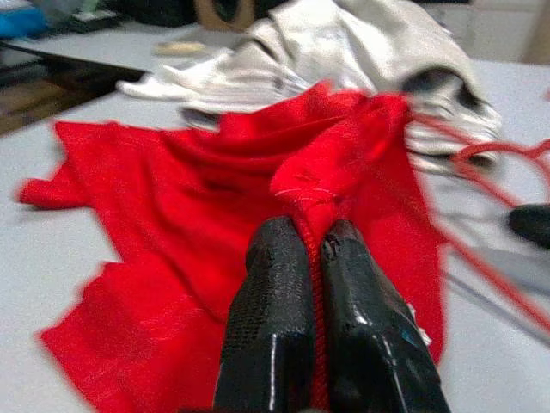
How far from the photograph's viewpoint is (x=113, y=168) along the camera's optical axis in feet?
1.225

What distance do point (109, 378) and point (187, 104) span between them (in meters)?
0.370

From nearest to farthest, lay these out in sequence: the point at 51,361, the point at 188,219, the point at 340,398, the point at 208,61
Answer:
the point at 340,398 → the point at 51,361 → the point at 188,219 → the point at 208,61

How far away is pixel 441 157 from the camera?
0.373 meters

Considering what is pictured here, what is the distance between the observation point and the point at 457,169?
0.357 m

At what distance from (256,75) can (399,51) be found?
0.179 metres

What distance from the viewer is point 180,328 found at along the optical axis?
218 millimetres

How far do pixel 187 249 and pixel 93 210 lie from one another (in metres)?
0.138

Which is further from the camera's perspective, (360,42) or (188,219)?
(360,42)

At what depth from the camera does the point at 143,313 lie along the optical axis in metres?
0.222

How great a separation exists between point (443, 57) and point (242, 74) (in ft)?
0.806

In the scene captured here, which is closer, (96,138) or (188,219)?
(188,219)

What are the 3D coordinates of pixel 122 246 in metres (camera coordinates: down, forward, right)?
(0.034, 0.284, -0.129)

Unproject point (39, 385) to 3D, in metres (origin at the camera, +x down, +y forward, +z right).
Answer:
(0.111, 0.212, -0.147)

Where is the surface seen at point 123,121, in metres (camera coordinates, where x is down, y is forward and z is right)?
(-0.126, 0.522, -0.235)

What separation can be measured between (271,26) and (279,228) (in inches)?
19.70

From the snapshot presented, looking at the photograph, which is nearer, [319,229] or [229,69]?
[319,229]

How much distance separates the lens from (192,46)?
779mm

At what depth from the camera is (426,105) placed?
1.271 ft

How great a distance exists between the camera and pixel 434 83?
1.329 feet

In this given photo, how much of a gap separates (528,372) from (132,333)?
0.236 m

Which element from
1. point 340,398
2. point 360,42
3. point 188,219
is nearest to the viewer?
point 340,398

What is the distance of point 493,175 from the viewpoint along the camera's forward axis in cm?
35.4
